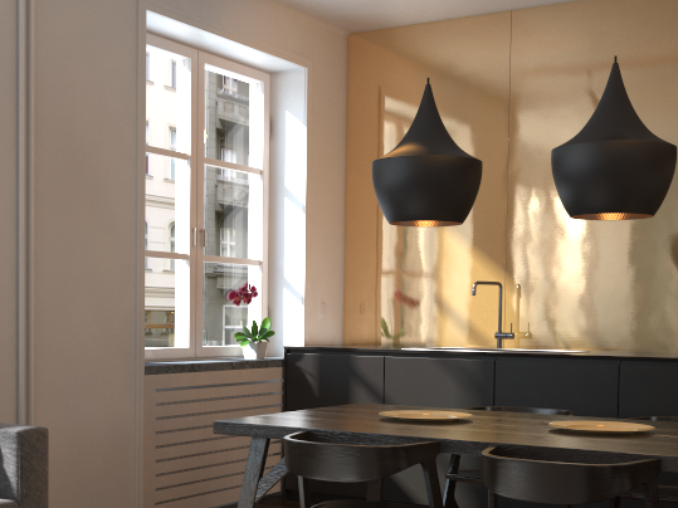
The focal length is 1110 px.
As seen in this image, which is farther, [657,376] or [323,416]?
[657,376]

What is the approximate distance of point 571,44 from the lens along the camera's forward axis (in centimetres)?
628

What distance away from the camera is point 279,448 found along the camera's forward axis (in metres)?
6.25

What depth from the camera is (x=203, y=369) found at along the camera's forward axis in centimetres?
565

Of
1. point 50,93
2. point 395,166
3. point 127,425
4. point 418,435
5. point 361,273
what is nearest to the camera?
point 418,435

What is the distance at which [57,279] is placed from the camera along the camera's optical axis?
478 cm

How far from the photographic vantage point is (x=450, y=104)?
21.7 ft

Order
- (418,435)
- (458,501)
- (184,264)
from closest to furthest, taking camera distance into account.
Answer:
(418,435)
(458,501)
(184,264)

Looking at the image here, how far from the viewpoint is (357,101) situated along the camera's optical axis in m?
6.94

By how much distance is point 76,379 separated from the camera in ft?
16.0

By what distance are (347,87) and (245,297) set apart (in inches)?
65.0

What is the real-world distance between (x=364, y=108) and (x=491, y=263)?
1.27m

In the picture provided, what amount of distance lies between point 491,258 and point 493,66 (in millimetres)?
1087

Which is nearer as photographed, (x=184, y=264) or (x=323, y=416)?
(x=323, y=416)

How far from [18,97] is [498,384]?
2.68 metres

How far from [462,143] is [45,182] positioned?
2.69 m

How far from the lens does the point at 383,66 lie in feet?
22.5

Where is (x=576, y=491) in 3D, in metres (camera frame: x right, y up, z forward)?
(0.65, -0.64, 3.01)

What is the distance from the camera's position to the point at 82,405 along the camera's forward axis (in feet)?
16.0

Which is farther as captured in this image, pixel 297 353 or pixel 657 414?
pixel 297 353

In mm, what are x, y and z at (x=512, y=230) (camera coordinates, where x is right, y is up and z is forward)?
(977, 125, 6377)

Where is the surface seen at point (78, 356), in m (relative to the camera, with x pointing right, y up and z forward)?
(-1.16, -0.45, 4.88)

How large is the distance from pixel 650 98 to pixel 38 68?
3.18m
